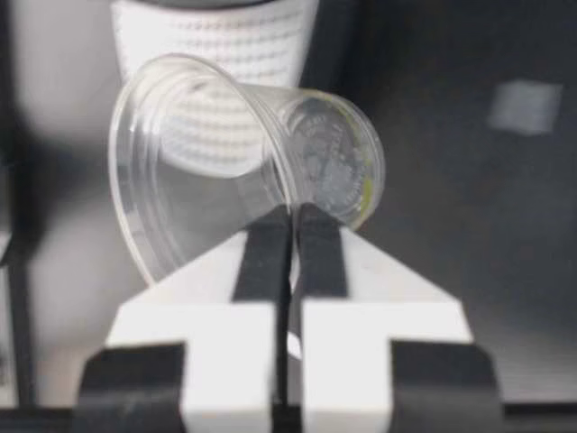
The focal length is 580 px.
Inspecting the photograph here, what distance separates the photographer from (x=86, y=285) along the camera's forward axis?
566 millimetres

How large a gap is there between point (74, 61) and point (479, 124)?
15.96 inches

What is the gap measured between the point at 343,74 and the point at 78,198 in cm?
35.1

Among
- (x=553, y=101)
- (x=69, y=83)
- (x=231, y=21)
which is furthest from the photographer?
(x=69, y=83)

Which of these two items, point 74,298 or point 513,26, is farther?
point 74,298

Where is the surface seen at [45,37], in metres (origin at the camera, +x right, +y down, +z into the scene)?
(-0.235, -0.184, 0.562)

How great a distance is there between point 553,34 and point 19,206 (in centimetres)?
62.1

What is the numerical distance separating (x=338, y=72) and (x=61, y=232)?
1.341ft

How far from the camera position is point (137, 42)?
1.223ft

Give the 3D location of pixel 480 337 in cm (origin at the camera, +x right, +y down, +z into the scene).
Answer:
(8.6, 5.0, 25.2)

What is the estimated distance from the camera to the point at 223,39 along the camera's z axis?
1.023ft

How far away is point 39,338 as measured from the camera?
2.262 feet

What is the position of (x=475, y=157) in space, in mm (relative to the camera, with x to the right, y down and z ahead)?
(81, -29, 244)

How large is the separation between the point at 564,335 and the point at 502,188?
6.3 centimetres

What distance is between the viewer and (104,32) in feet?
1.55

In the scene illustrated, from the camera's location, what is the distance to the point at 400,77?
0.873 feet

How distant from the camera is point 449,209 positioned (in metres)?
0.26

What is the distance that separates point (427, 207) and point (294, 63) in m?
0.09

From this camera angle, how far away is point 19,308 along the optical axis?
723mm

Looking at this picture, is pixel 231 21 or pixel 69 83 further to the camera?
pixel 69 83

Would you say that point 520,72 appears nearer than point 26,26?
Yes

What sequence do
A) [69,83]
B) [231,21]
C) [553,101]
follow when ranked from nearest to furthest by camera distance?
[553,101] → [231,21] → [69,83]

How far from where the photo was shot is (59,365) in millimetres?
650
